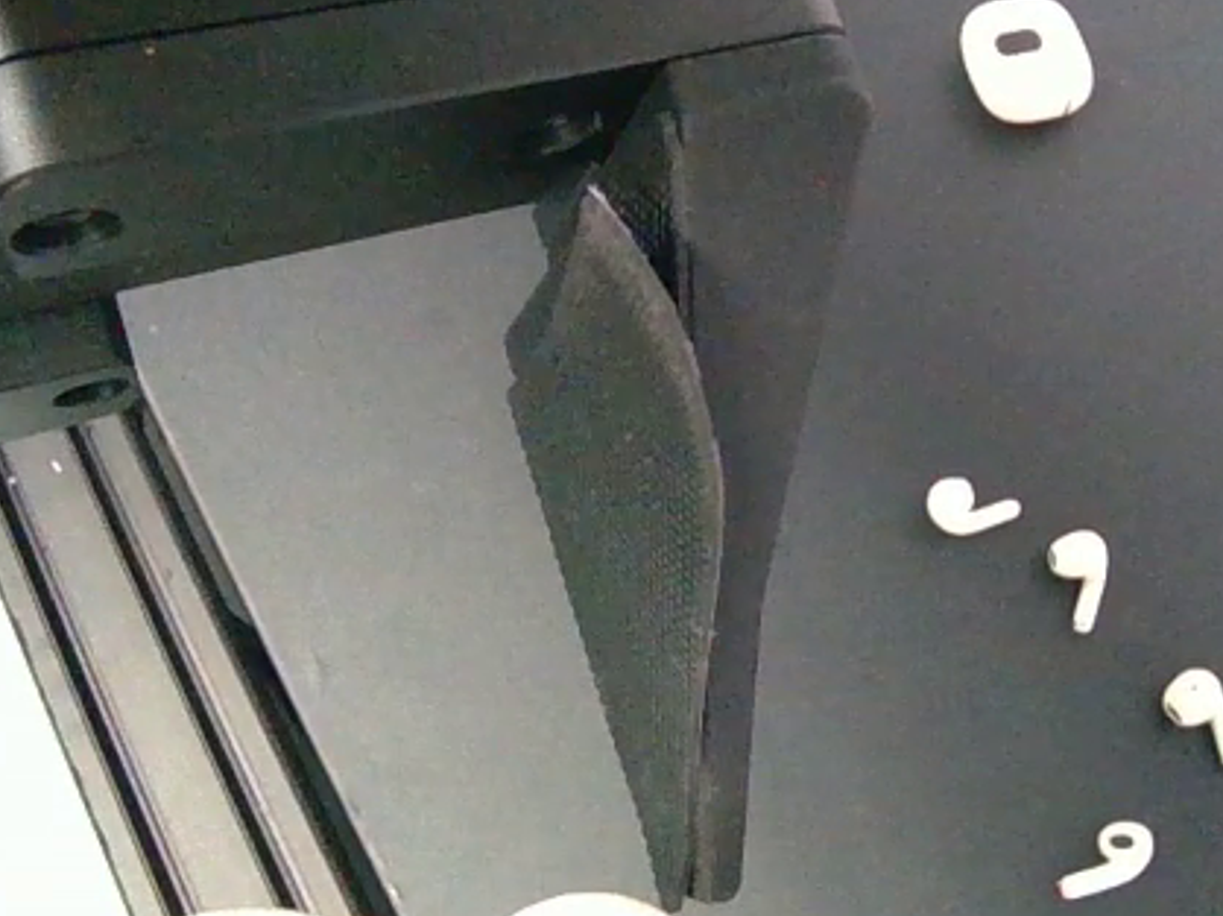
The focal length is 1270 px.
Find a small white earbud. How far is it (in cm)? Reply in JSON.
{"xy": [1127, 847], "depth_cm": 38.4}
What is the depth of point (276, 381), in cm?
45.0
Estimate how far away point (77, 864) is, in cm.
38.0
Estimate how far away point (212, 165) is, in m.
0.093
